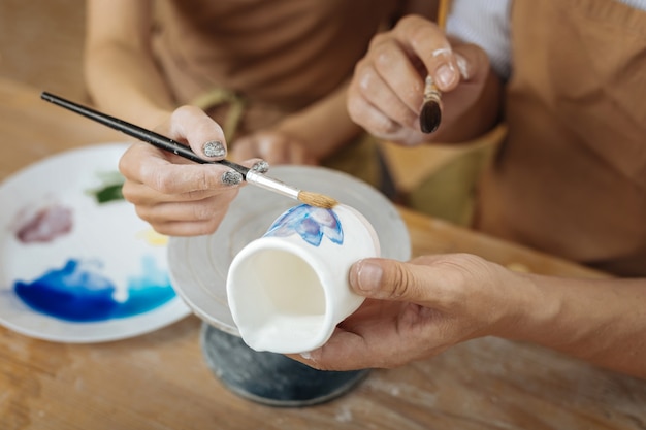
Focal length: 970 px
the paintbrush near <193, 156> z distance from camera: 23.7 in
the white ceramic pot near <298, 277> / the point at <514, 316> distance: 5.5 in
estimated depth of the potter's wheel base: 26.2 in
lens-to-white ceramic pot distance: 23.8 in
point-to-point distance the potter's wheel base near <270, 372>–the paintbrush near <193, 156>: 6.5 in
